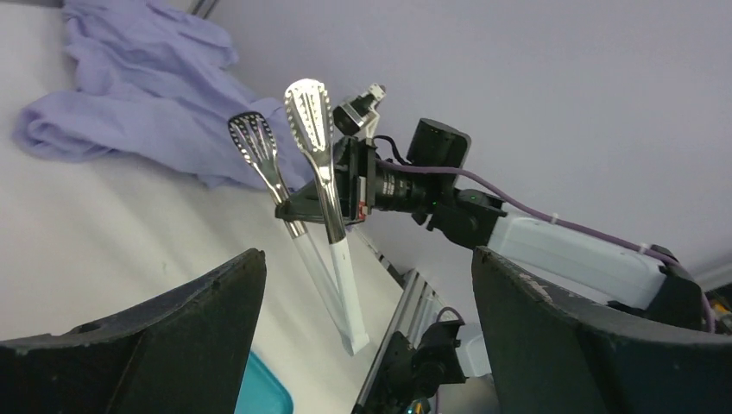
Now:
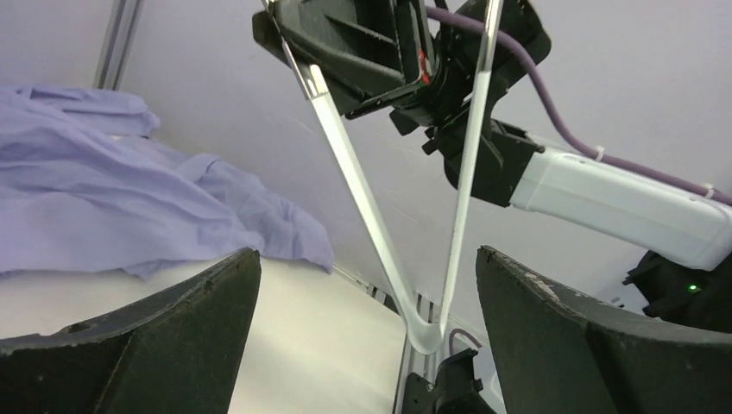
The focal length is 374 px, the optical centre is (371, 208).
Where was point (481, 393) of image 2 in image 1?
[456, 349]
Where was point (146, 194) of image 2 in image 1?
[225, 120]
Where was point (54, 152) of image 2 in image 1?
[165, 65]
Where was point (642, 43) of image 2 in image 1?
[676, 110]
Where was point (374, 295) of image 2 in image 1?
[380, 260]
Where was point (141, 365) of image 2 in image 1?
on the gripper
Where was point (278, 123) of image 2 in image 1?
[340, 89]
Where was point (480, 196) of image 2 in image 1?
moved
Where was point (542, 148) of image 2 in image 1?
moved
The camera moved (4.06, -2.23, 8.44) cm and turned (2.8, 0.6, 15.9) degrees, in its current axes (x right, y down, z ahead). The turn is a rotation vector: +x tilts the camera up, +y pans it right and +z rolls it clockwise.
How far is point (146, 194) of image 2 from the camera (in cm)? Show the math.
Same point in image 1: (225, 120)
Lens distortion: small
With the camera's turn undone = (225, 120) rotated by (-2.8, -0.6, -15.9) degrees = (206, 182)
Parallax in x = 206 − 146 = 60 px
Pixels from centre = 206 − 371 = -165 px
Depth = (focal length × move right − pixels from centre × move ahead) / parallax = (374 × 4.06 − (-165) × 8.44) / 60 = (1518.44 − (-1392.6)) / 60 = 2911.04 / 60 = 48.5 cm
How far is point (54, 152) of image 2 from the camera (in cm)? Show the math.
Same point in image 1: (165, 65)
Lens distortion: small
With the camera's turn undone = (165, 65) rotated by (-2.8, -0.6, -15.9) degrees = (134, 146)
Parallax in x = 134 − 54 = 80 px
Pixels from centre = 134 − 371 = -237 px
Depth = (focal length × move right − pixels from centre × move ahead) / parallax = (374 × 4.06 − (-237) × 8.44) / 80 = (1518.44 − (-2000.28)) / 80 = 3518.72 / 80 = 44.0 cm
